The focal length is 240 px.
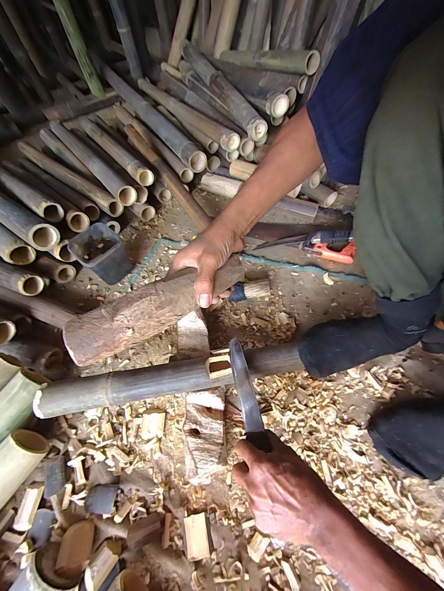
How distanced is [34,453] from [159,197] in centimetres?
74.4

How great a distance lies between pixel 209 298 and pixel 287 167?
222 mm

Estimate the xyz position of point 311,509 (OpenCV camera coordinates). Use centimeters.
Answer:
(10.4, 25.1, 27.4)

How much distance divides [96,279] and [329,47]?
903 millimetres

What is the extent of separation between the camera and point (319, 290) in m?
0.609

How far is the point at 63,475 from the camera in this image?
0.433 meters

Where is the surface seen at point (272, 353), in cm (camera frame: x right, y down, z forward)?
(10.0, 11.3, 45.9)

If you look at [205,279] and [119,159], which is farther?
[119,159]

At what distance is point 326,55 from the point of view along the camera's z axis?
642 mm

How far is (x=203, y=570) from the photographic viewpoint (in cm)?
36.3

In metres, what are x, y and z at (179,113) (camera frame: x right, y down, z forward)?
(-0.166, -0.714, 0.924)

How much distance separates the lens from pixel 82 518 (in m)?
0.405

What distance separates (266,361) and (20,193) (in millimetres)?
793

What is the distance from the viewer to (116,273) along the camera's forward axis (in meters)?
0.648

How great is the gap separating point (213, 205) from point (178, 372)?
1.945 feet

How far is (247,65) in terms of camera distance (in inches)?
34.86

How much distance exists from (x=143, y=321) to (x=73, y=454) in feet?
1.200

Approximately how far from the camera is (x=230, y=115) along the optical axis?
2.800 ft

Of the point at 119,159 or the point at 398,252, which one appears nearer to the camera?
the point at 398,252

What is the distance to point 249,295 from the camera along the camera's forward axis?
0.589m

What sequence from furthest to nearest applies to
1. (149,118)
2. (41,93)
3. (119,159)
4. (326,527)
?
(41,93), (149,118), (119,159), (326,527)

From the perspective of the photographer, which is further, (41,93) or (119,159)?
(41,93)

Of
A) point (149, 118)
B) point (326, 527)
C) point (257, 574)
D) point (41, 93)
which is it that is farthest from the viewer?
point (41, 93)
